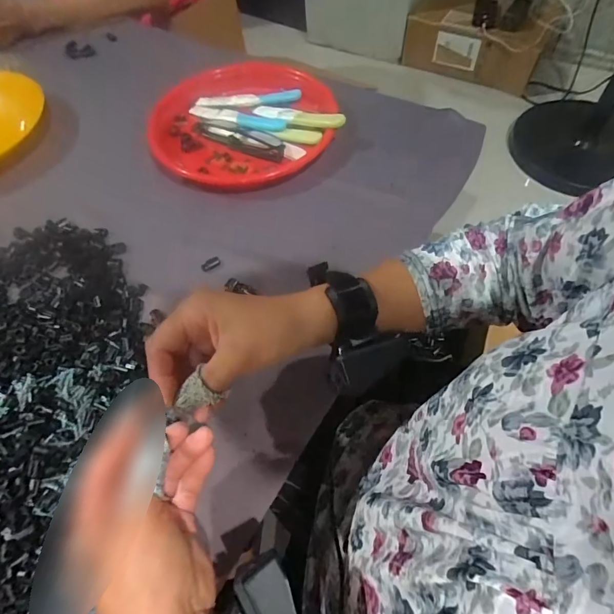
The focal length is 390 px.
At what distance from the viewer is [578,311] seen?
0.754 feet

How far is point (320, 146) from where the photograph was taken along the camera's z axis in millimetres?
528

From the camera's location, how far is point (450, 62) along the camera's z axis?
1552 mm

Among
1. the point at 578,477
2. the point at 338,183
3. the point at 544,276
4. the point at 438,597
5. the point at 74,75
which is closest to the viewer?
the point at 578,477

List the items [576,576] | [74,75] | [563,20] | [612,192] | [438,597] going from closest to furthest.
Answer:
[576,576] → [438,597] → [612,192] → [74,75] → [563,20]

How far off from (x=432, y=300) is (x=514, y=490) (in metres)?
0.164

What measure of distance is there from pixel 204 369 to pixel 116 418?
143 mm

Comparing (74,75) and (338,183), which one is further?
(74,75)

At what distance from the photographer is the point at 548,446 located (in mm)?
186

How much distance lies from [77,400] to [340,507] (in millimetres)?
278

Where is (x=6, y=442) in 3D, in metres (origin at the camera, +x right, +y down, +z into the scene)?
(-0.246, 0.111, 0.321)

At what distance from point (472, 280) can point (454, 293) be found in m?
0.018

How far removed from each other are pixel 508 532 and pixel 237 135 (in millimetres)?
518

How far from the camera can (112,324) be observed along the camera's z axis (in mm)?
394

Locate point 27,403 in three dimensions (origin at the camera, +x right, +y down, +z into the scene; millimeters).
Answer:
(-240, 83, 337)

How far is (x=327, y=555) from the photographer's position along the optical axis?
35.0cm

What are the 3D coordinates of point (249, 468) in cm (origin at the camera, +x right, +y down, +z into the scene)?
(-4.9, 13.6, 33.1)

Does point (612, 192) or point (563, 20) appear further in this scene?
point (563, 20)

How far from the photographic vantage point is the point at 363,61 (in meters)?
1.641

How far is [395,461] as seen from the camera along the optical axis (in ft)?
1.045

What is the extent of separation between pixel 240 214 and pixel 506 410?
0.372 m

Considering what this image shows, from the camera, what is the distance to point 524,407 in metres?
0.205

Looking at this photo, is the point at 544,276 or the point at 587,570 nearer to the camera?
the point at 587,570
